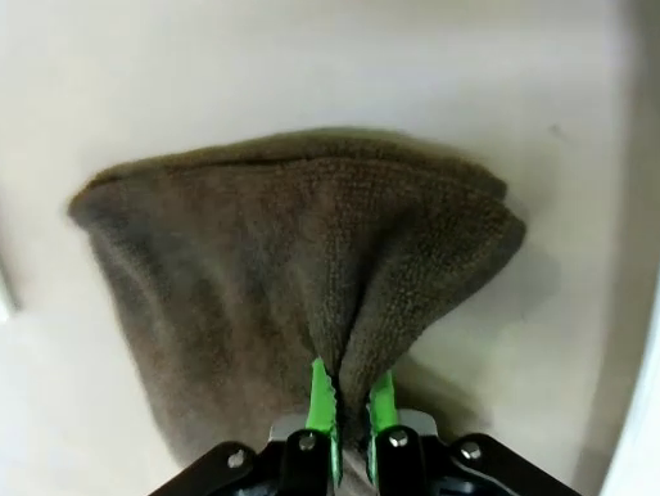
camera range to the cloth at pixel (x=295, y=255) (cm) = 14.6
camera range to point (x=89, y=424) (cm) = 24.4
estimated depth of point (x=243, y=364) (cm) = 17.2
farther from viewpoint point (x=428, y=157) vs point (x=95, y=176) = point (x=95, y=176)
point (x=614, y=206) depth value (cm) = 13.0
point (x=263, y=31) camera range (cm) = 13.3
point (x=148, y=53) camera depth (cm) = 14.3
